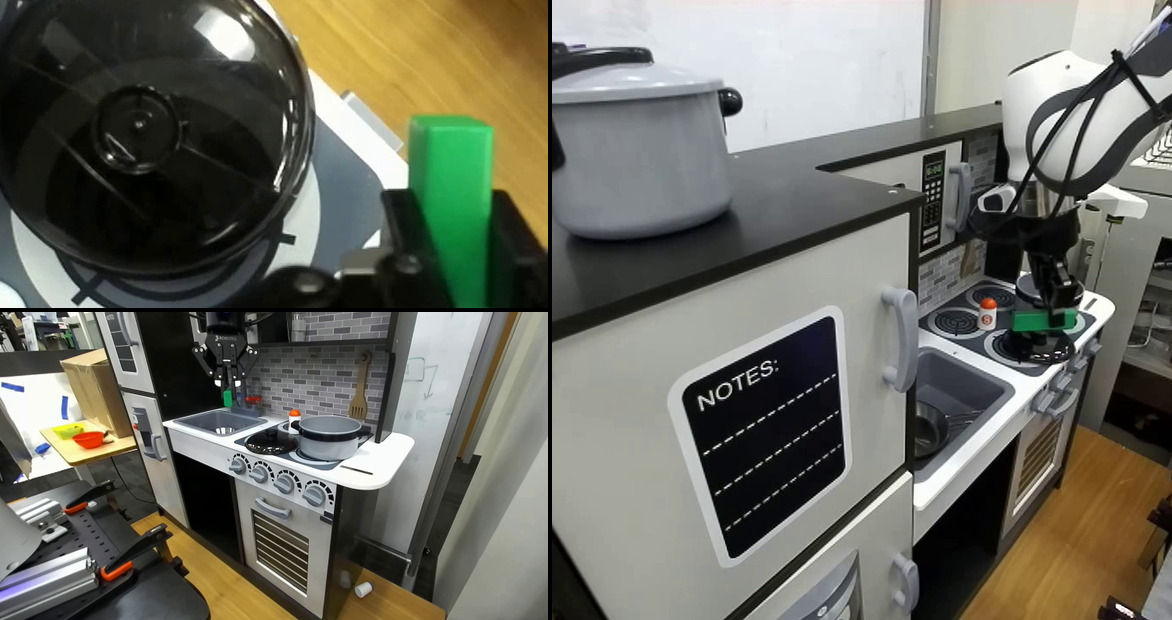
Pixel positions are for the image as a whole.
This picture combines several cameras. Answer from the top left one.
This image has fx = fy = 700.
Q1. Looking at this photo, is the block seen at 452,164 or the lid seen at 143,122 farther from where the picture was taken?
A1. the lid

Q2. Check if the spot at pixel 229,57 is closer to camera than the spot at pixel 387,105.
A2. yes

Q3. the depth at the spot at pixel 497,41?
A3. ~77.0 cm

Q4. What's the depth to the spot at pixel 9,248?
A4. ~27.9 cm

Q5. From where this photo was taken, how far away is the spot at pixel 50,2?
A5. ~25.3 cm

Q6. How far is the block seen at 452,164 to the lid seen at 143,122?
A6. ~11.5 cm

